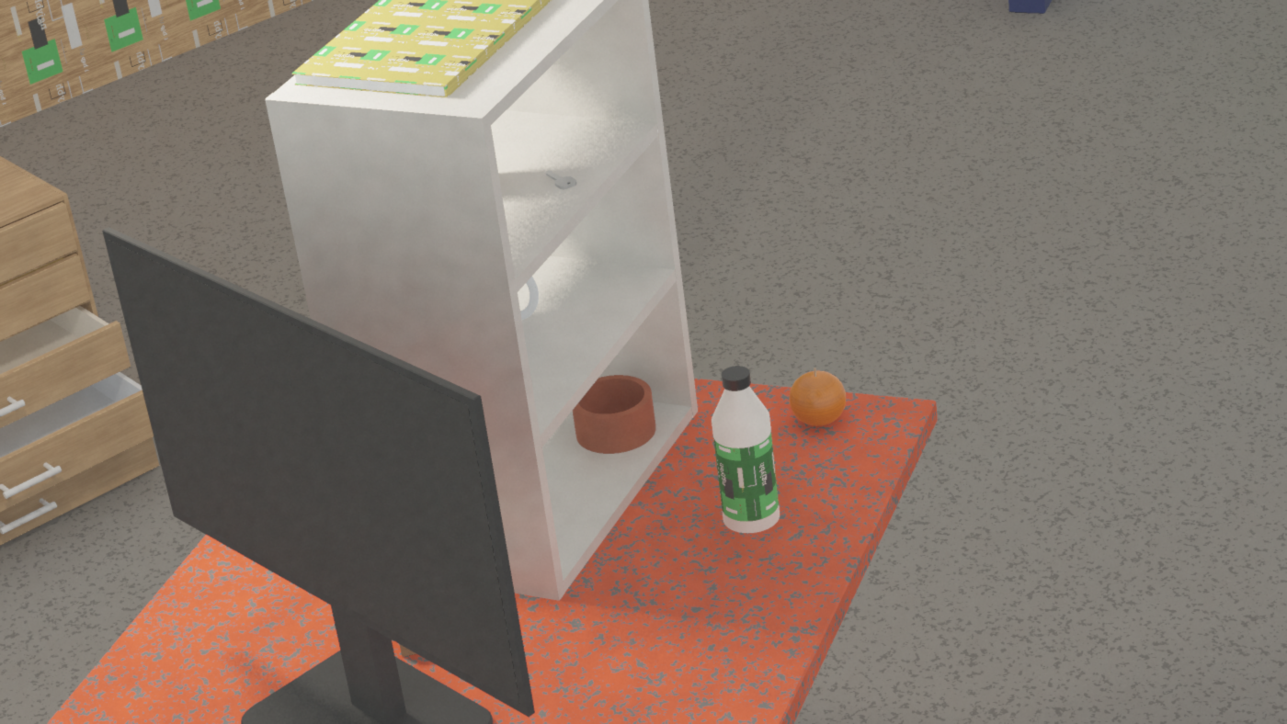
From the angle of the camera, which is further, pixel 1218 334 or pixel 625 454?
pixel 1218 334

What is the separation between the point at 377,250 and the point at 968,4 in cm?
349.6

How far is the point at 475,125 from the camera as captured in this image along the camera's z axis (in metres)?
2.40

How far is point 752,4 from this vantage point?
5.94 m

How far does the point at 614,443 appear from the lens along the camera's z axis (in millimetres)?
2869

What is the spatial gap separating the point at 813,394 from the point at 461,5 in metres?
0.61

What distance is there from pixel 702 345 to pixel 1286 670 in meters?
1.35

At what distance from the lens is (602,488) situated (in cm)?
281.8

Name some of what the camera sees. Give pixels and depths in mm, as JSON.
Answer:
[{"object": "bottle", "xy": [745, 456], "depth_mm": 2687}]

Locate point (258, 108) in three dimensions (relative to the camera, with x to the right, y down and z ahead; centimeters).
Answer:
(-86.5, -56.9, 574.5)

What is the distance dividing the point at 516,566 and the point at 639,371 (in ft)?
1.20

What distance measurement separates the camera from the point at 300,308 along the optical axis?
16.122 feet

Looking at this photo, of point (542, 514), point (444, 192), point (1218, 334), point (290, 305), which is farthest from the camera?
point (290, 305)

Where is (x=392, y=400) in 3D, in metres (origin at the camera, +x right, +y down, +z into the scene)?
(-0.216, 0.033, 2.201)

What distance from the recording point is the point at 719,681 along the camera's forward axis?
8.278 feet

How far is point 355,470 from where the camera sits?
90.70 inches

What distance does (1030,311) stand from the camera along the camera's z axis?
180.82 inches

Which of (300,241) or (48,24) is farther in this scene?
(48,24)
